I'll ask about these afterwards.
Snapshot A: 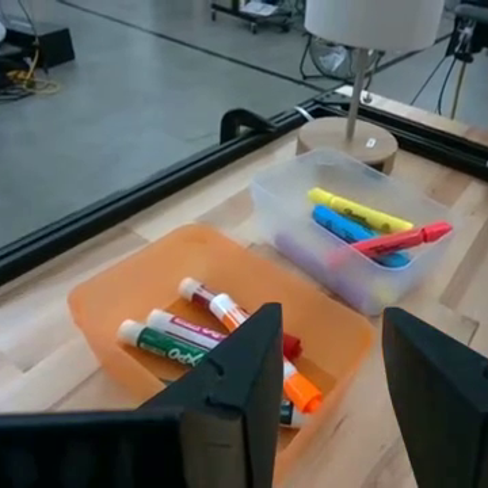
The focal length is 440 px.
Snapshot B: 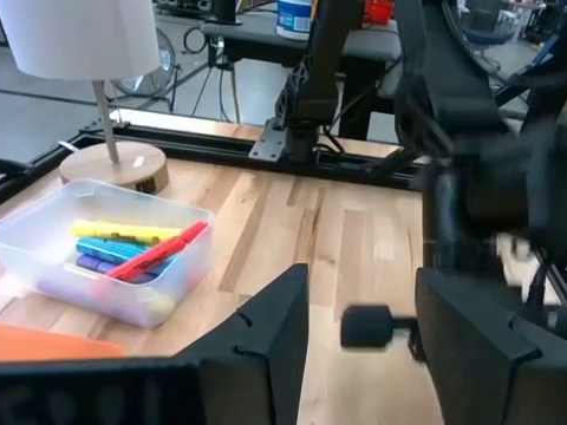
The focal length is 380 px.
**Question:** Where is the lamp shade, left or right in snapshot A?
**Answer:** right

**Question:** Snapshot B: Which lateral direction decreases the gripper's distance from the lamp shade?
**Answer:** left

